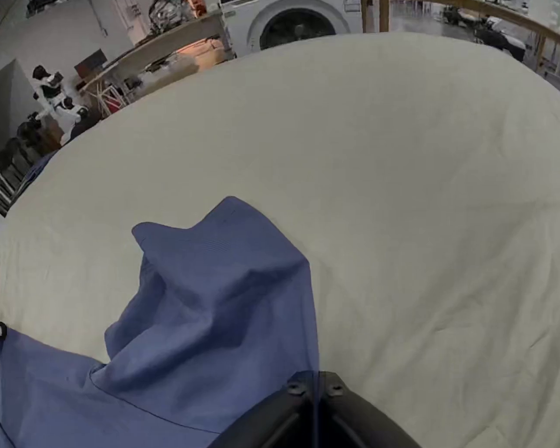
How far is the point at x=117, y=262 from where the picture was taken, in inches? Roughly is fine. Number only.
9
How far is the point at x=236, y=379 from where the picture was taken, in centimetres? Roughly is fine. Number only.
16
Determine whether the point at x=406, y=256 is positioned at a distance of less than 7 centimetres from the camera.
nope
